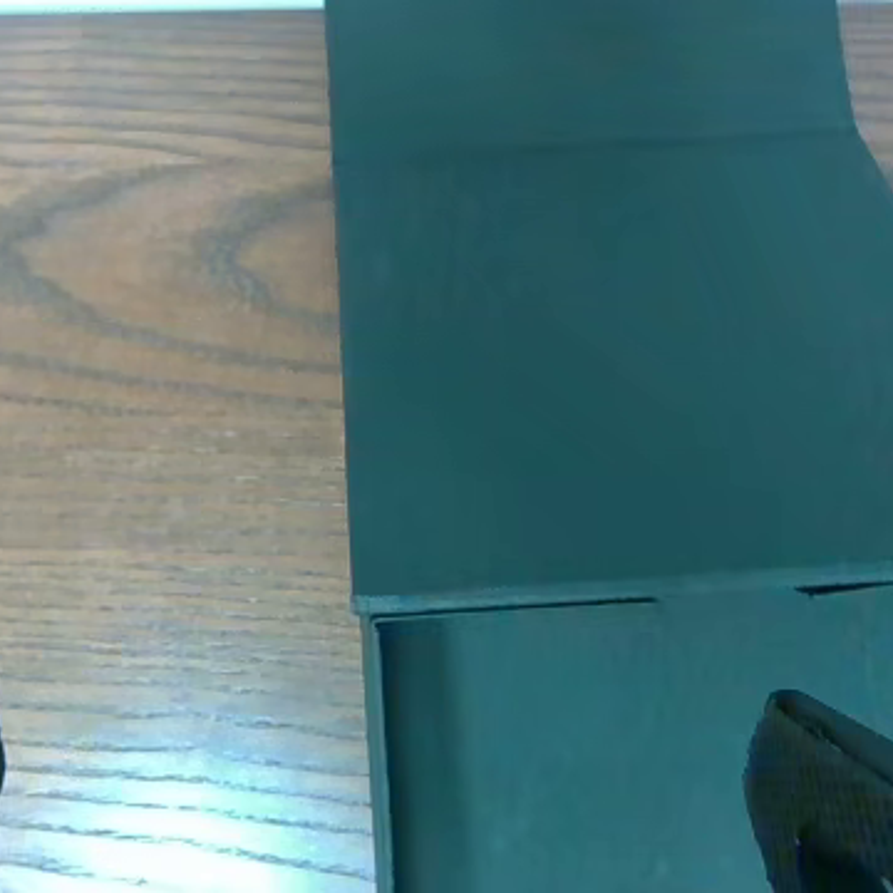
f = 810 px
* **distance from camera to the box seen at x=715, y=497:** 9 in
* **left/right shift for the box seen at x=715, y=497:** right: 4 in
